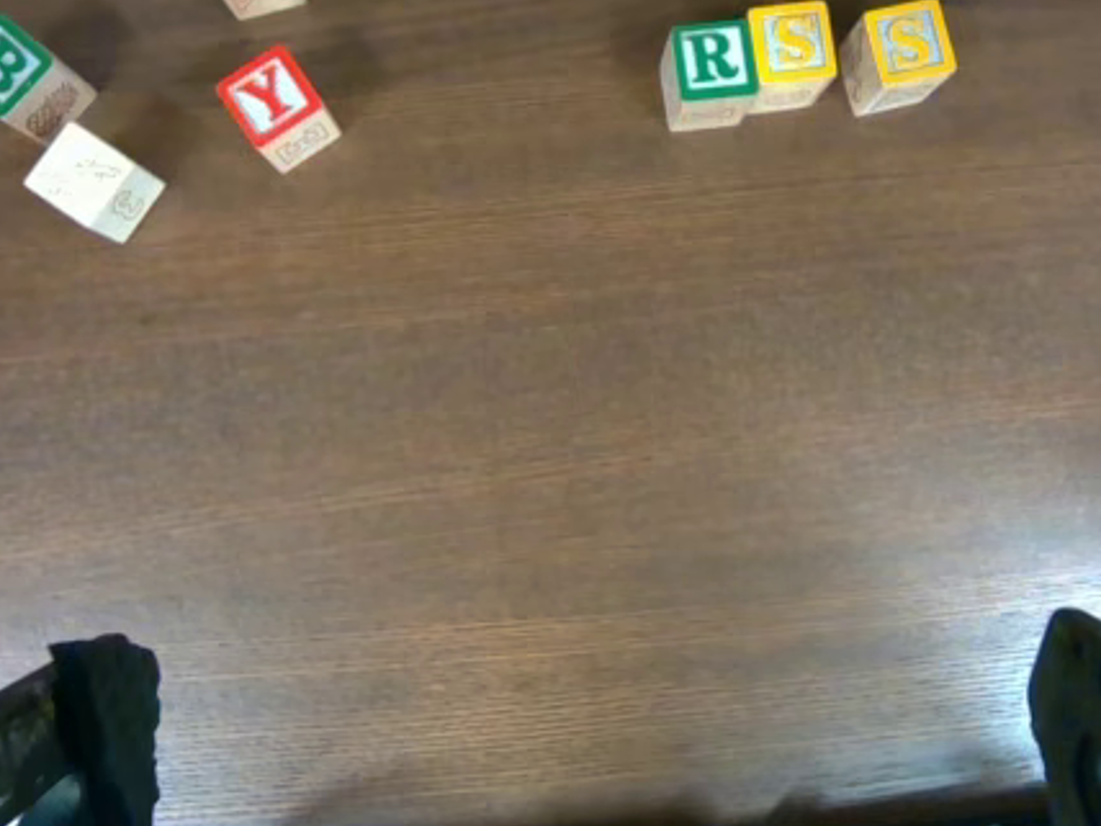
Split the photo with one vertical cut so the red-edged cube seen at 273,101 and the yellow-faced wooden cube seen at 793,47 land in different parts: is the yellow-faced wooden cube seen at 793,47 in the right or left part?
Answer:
right
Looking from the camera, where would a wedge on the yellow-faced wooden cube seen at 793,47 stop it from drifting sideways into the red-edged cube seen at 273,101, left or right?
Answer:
left
